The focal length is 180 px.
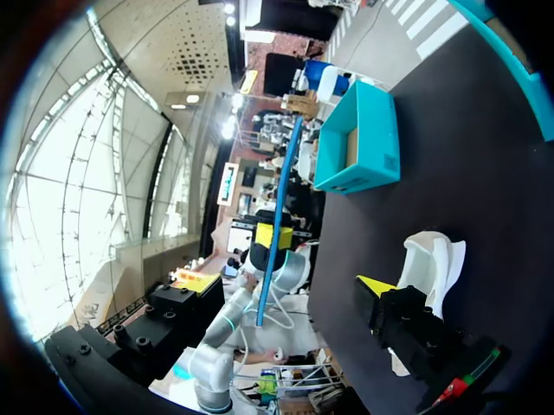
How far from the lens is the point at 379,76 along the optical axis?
1630 mm

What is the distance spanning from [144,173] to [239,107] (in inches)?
155.40

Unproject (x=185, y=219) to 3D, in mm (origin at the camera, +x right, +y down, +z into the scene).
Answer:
(-4128, 256, 6448)

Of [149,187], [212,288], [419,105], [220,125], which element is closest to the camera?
[212,288]

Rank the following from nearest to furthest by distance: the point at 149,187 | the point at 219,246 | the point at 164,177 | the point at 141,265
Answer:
the point at 141,265 → the point at 149,187 → the point at 164,177 → the point at 219,246

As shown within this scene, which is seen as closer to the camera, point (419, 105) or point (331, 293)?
point (419, 105)

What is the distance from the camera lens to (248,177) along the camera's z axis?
6.654 m

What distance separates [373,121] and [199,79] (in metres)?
6.681

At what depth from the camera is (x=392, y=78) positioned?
1.368m

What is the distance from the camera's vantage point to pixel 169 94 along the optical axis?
4.115 m

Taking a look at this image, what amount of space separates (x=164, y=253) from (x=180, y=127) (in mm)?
4498

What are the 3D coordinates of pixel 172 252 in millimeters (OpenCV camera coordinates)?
(-4311, 1488, 5647)

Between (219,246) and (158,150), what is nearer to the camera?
(158,150)

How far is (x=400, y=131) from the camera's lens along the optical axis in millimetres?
413

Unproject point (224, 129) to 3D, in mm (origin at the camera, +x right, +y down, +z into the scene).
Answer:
(-2428, -3148, 6052)

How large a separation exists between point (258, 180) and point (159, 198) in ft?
12.113

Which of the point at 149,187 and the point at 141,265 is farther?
the point at 149,187

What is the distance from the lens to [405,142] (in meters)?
0.394

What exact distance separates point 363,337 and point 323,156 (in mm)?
711

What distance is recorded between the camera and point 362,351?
1.290ft

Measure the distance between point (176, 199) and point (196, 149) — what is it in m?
2.030

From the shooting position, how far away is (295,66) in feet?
15.614

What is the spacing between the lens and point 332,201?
88.7 cm
